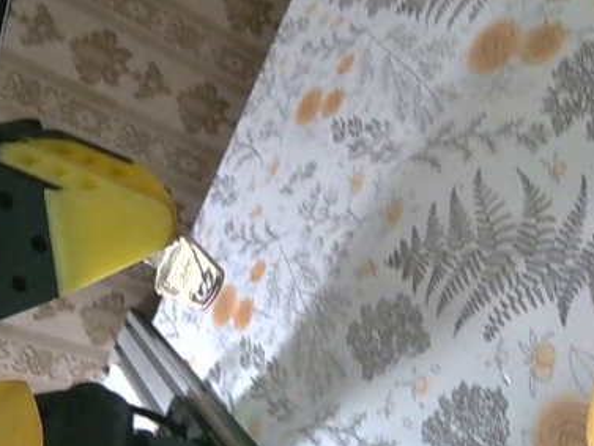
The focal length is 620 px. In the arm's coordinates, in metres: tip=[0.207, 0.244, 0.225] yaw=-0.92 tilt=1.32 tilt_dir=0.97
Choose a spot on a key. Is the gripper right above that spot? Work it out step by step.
Key: pixel (188, 267)
Going straight down, the gripper lands: right of the picture
Offset right in the picture ~ -0.090 m
Offset up in the picture ~ 0.081 m
Picture right, in the arm's axes = (cos(yaw), sin(yaw)) = (cos(-0.92), sin(-0.92)) = (0.606, -0.796)
Picture up, in the arm's axes = (-sin(yaw), cos(yaw)) = (0.796, 0.606)
Move = offset right * picture right + offset up * picture up = -0.090 * (0.606, -0.796) + 0.081 * (0.796, 0.606) = (0.010, 0.121) m
Goal = tip + move = (0.207, 0.244) + (0.010, 0.121) = (0.217, 0.365) m
Length of the move = sqrt(0.010**2 + 0.121**2) = 0.121 m
Lined up (within 0.02 m)? 0.121 >= 0.02, so no
